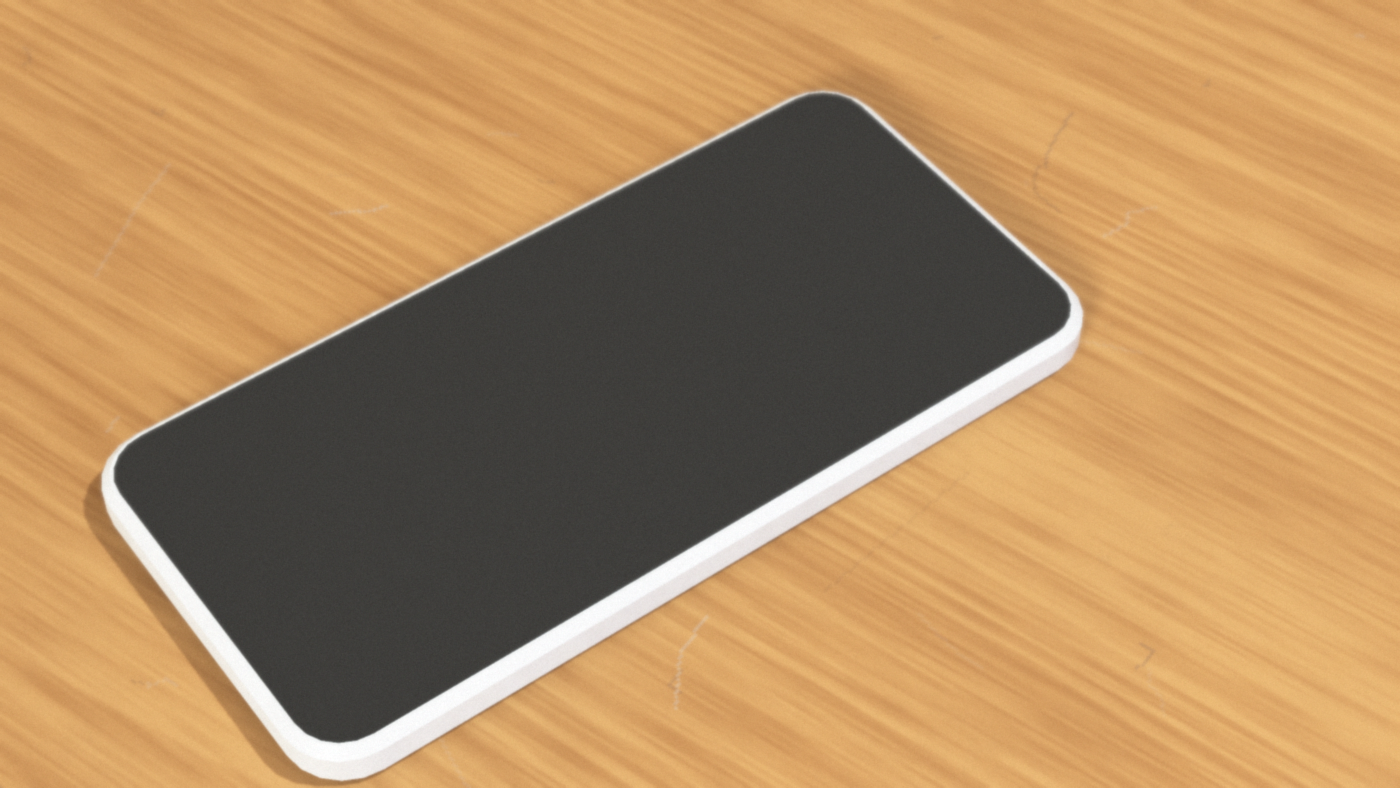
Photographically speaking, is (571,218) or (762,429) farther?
(571,218)

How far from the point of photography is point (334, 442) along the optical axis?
1.373 ft

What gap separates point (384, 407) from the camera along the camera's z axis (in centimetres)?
42.3

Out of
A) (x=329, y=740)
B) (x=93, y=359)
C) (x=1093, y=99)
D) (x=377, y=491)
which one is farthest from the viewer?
(x=1093, y=99)

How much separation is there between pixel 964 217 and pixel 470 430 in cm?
9.2

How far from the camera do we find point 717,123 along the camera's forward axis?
477mm

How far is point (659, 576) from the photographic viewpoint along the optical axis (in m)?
0.403

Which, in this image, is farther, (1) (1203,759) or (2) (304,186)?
(2) (304,186)

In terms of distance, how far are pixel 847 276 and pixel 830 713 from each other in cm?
8.0

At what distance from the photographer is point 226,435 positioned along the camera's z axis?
1.375 feet

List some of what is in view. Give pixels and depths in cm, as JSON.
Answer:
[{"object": "phone", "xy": [580, 427], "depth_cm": 42.1}]

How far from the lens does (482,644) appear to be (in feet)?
1.293

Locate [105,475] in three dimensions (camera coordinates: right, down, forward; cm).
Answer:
(-9.1, 1.3, 41.5)

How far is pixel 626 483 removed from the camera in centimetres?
41.4

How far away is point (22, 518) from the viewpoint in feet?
1.374

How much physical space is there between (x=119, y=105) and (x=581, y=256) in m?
0.094

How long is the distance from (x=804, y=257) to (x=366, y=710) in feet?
0.362

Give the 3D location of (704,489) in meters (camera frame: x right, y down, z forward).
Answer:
(0.001, 0.015, 0.413)
